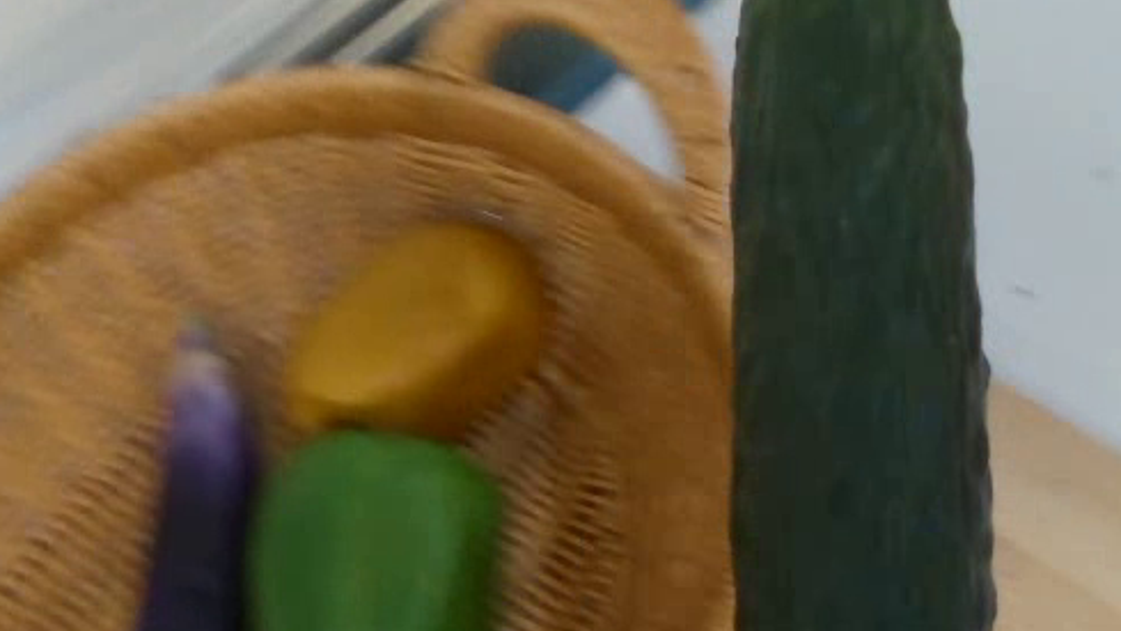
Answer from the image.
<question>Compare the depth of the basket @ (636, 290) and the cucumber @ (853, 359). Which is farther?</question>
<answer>basket</answer>
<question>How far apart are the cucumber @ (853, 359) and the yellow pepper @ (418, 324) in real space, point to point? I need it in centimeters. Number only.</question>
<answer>26.6</answer>
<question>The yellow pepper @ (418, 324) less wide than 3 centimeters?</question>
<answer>no</answer>
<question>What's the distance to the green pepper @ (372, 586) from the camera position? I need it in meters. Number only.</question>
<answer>0.364</answer>
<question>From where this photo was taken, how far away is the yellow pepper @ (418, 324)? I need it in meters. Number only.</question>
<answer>0.402</answer>
